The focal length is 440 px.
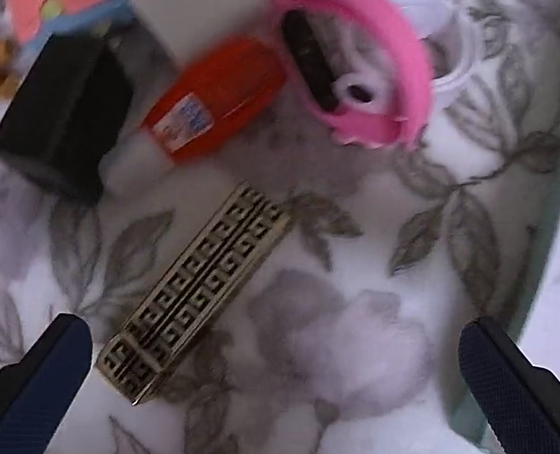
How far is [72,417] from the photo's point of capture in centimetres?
14.1

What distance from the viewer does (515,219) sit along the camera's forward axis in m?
0.152

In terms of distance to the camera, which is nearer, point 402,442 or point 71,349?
point 71,349

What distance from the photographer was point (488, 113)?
6.36 inches

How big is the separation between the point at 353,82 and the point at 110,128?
0.090 m

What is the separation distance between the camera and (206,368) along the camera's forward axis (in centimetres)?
14.5

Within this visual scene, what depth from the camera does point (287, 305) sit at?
5.86 inches

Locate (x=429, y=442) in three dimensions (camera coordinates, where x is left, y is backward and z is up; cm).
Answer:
(-5.2, -13.6, -7.6)

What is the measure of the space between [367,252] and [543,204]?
7.5cm

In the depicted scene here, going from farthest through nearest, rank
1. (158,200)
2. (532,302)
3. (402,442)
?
(158,200) → (402,442) → (532,302)

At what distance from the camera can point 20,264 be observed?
0.154 metres

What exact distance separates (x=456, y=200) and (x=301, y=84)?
2.78 inches

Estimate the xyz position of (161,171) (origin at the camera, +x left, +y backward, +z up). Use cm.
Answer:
(4.2, -15.1, 1.9)

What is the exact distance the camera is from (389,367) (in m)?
0.143

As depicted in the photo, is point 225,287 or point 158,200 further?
point 158,200

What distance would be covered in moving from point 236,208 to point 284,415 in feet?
0.235

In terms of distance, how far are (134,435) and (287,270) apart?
3.21 inches

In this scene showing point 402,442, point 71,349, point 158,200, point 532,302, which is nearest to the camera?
point 71,349

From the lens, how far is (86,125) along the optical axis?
0.451 ft

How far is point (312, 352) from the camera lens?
0.477 feet

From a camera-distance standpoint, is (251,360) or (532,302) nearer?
(532,302)

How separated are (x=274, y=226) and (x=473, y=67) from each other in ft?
0.300

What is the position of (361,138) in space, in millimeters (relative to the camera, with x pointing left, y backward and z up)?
(-29, -152, 31)
